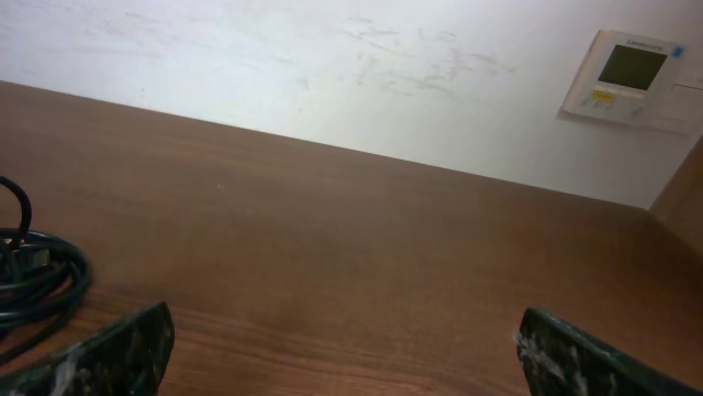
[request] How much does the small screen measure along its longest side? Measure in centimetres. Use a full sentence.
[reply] Physically, the small screen is about 8.2 cm in length.
